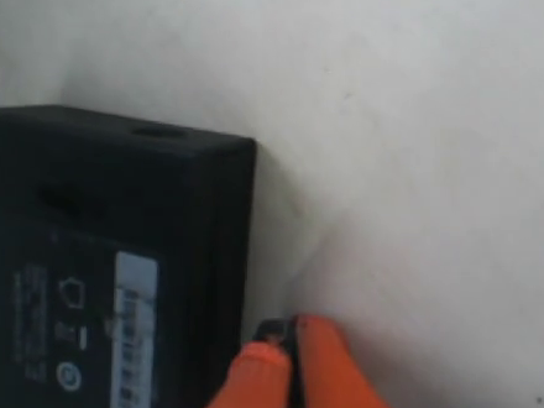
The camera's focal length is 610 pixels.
I want to know how far the point at (155, 76) is from the camera. -> By my estimate, the point at (155, 76) is 128 mm from the camera.
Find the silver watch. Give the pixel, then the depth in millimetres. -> I can't find the silver watch in this picture.
distance from the black network box at (92, 301) to the point at (226, 257)? -> The distance from the black network box at (92, 301) to the point at (226, 257) is 25 mm.
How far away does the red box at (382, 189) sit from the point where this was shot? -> I can't find the red box in this picture.
